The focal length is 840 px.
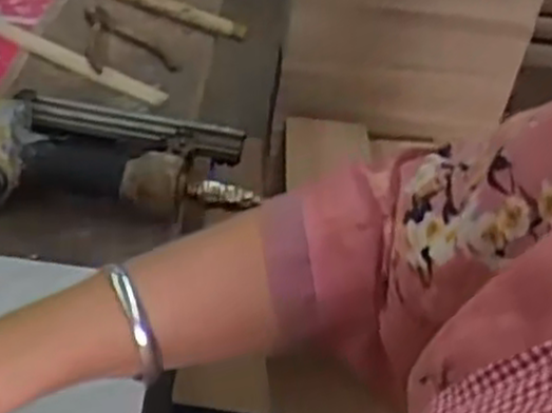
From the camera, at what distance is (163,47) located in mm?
905

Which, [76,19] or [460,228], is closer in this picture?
[460,228]

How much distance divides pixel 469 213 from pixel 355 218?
0.240 ft

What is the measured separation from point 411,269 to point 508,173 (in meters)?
0.063

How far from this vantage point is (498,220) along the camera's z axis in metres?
0.347

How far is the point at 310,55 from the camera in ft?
3.409

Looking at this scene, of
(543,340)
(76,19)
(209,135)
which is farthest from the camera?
(76,19)

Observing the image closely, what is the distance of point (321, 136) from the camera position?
3.538 ft

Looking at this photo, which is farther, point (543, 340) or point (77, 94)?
point (77, 94)

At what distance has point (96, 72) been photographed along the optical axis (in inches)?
32.99

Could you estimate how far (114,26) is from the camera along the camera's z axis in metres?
0.922

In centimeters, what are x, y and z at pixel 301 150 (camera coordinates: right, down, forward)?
(3.1, -7.2, 108.1)

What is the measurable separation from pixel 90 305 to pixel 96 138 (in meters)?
0.348

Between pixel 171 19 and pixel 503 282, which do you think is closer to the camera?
pixel 503 282

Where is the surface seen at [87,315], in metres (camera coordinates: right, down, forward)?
(-0.090, 0.052, 0.398)

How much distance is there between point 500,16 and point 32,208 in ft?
2.029

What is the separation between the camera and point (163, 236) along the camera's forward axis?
0.659 metres

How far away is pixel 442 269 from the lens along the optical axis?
36.1cm

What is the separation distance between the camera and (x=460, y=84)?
105.4cm

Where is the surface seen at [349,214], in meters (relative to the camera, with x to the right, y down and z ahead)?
(0.035, 0.004, 0.412)

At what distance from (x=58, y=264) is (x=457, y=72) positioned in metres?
0.613

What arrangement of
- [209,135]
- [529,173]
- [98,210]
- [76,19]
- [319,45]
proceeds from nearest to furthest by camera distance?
1. [529,173]
2. [98,210]
3. [209,135]
4. [76,19]
5. [319,45]

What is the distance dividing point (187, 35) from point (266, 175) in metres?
0.297
